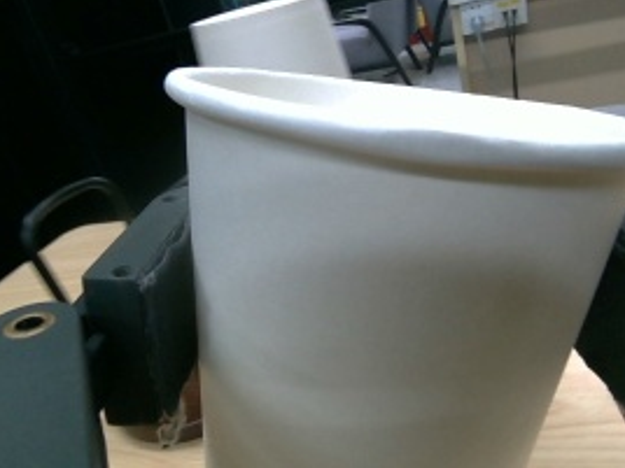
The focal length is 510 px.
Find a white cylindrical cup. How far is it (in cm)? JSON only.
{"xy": [406, 210], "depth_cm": 5.3}
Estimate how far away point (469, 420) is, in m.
0.066
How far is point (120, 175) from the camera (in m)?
1.404
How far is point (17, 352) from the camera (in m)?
0.058
